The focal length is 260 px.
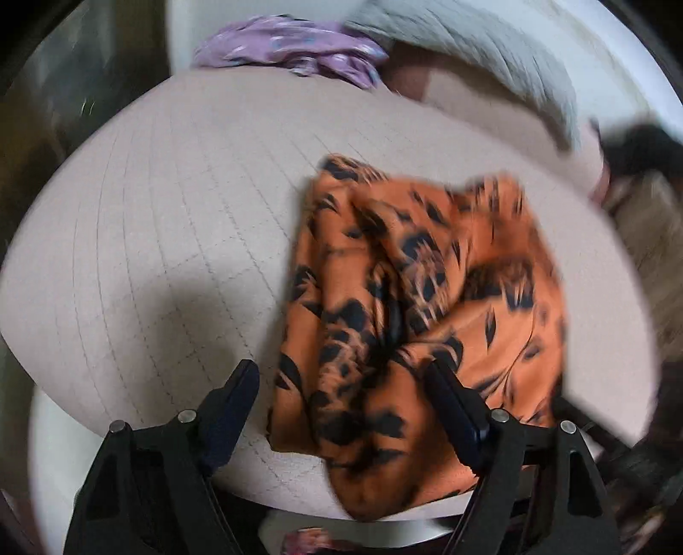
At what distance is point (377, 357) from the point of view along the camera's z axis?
124 millimetres

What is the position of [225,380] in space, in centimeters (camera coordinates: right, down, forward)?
(-7.0, 5.4, 14.2)

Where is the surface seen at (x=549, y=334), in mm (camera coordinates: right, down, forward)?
(137, 28, 129)

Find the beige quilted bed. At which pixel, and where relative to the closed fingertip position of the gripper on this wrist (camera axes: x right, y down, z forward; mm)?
(170, 222), offset (-144, -94, 52)

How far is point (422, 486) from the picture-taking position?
84mm

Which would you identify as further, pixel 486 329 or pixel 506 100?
pixel 506 100

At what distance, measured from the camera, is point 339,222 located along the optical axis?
0.515ft

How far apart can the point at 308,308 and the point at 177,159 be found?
0.785ft

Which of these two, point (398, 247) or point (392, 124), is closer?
point (398, 247)

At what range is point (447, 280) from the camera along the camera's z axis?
0.136 m

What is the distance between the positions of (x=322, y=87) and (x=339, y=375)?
0.487 m

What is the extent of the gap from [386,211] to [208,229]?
139 millimetres

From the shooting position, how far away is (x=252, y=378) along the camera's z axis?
95mm

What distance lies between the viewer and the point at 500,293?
0.412 ft

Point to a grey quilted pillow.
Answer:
[469,46]

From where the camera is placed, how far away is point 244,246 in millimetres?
186

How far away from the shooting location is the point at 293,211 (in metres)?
0.211

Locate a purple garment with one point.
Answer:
(290, 46)

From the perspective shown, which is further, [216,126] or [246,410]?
[216,126]

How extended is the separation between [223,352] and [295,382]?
0.057 m
